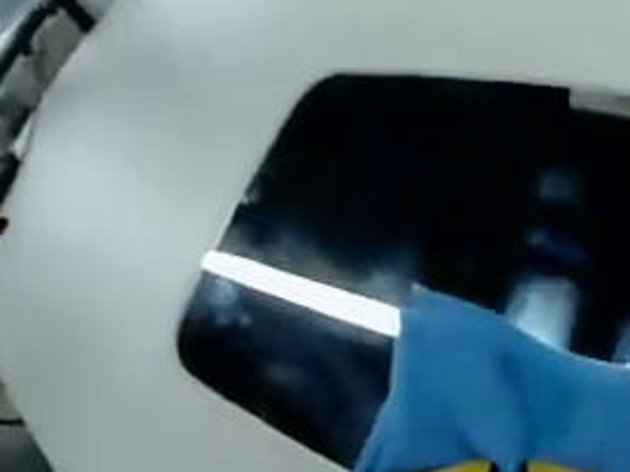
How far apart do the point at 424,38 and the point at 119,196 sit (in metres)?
0.22

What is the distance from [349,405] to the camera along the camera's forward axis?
0.507 ft

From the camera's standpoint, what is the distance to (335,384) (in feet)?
0.53

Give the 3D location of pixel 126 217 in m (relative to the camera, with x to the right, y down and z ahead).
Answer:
(-0.124, -0.012, 0.303)

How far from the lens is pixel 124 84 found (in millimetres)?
435

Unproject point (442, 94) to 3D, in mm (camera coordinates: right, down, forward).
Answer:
(52, -60, 197)

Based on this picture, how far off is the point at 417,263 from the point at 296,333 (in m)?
0.05

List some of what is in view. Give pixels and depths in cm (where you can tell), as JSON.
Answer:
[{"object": "mirror", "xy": [505, 236]}, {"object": "cloth", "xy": [517, 410], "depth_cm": 10.5}]

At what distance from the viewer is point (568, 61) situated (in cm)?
17.5

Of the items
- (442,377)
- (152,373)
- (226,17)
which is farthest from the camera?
(226,17)

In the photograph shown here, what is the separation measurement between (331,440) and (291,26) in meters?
0.26

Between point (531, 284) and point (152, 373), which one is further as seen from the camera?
point (152, 373)

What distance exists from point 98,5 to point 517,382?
16.179 ft

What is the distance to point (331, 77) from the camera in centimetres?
24.4

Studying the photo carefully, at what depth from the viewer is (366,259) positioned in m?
0.18

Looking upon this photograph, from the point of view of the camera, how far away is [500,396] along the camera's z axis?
10.9cm

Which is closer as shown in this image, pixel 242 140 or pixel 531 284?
pixel 531 284

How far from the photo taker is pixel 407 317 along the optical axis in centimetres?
13.5
